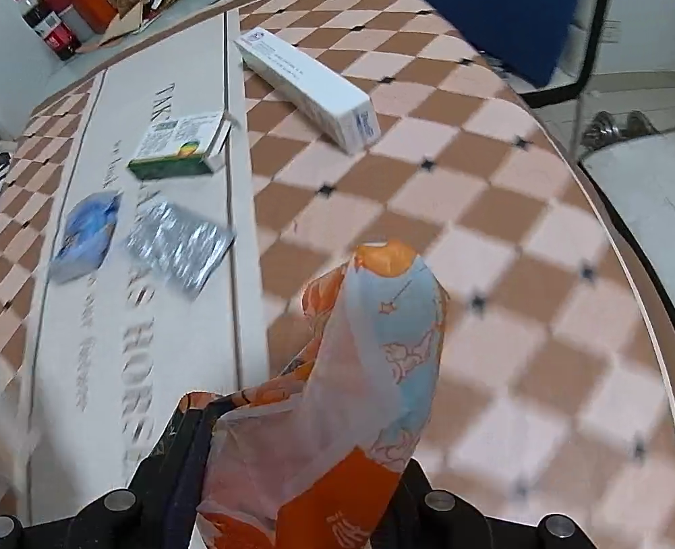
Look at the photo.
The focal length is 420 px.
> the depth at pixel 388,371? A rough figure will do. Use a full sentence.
From the lens, pixel 388,371 is about 0.07 meters away.
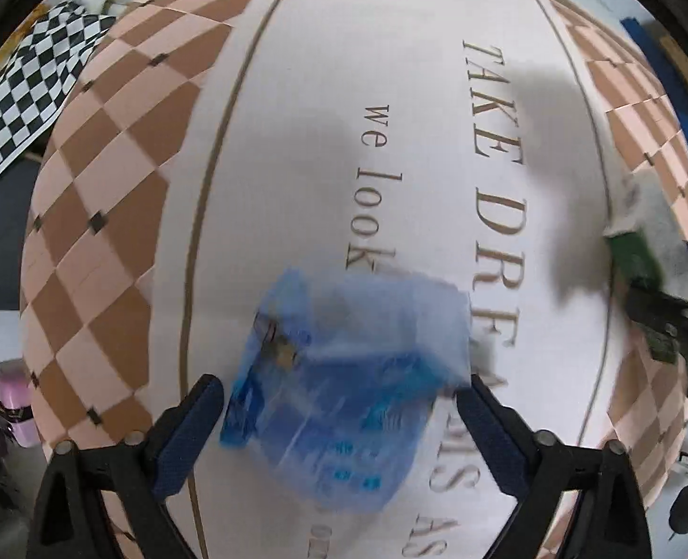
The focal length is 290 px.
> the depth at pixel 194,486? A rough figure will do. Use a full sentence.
From the lens, pixel 194,486 is about 0.12 meters away.
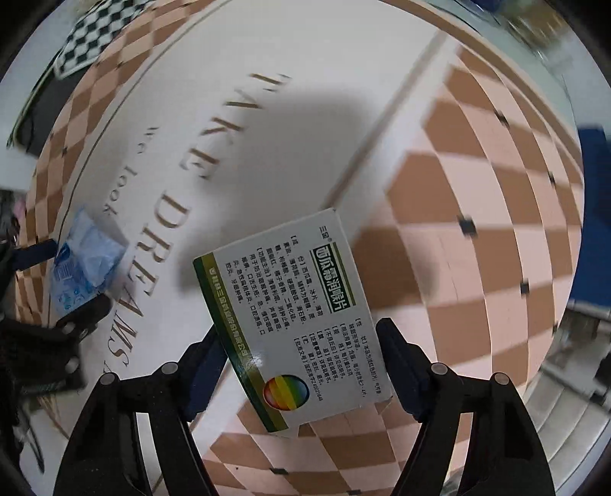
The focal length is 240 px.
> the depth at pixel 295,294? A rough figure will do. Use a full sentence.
From the lens, pixel 295,294 is about 0.09 meters away.
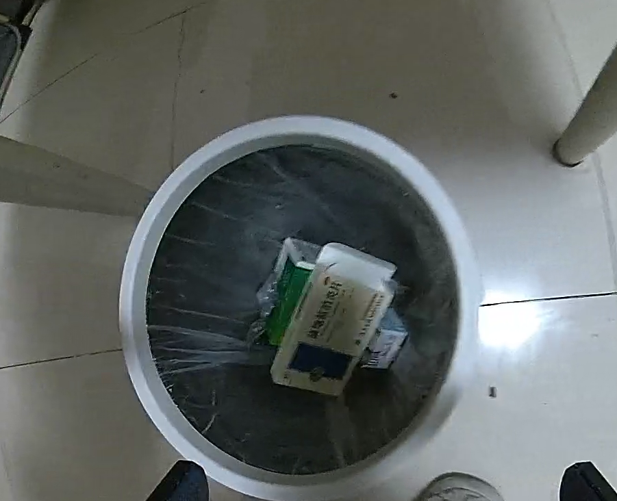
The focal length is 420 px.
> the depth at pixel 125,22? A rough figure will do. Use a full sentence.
From the lens, pixel 125,22 is about 0.59 meters away.
